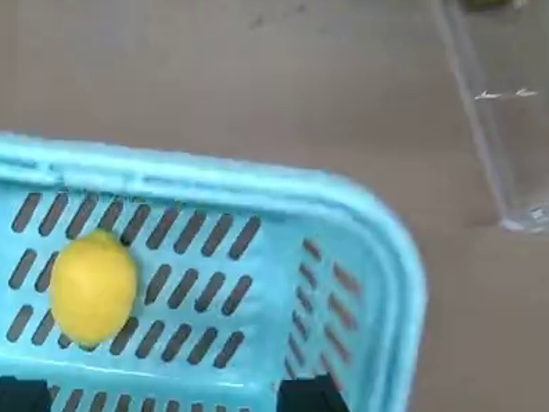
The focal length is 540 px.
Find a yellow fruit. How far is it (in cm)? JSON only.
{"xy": [94, 289], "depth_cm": 37.8}
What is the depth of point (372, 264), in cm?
25.8
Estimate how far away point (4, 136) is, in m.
0.25
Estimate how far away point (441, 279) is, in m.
0.43
